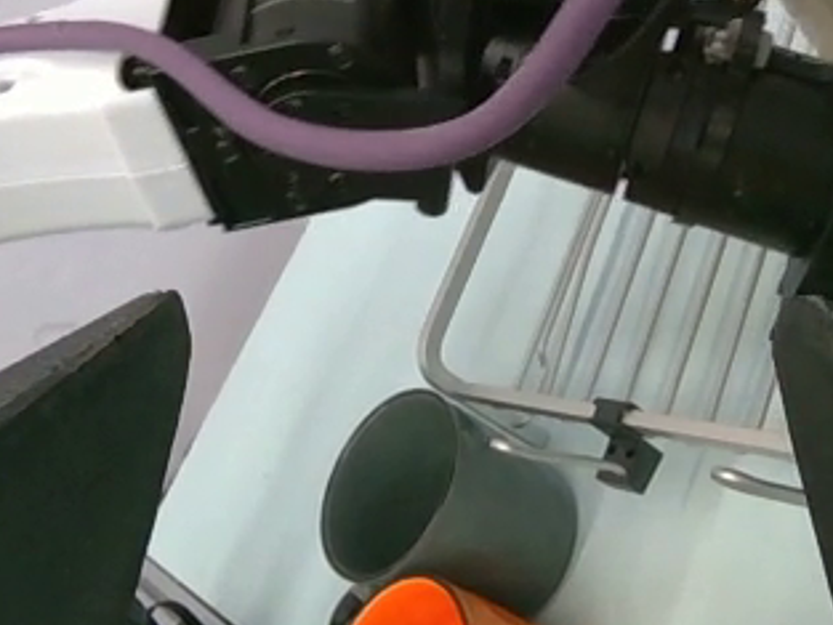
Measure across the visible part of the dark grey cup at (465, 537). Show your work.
True size ≈ 11.9 cm
Endpoints: (338, 457), (552, 593)
Size in the image = √((552 - 338)² + (593 - 457)²) = 254 px
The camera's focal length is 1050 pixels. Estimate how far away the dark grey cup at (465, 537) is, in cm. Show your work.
Depth = focal length · true size / size in the image = 1050 · 11.9 / 254 = 49.2 cm
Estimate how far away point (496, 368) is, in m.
0.60
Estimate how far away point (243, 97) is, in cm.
25.0
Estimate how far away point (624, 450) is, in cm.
42.0
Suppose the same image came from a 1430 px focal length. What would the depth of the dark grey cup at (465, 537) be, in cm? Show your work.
Depth = focal length · true size / size in the image = 1430 · 11.9 / 254 = 67.0 cm
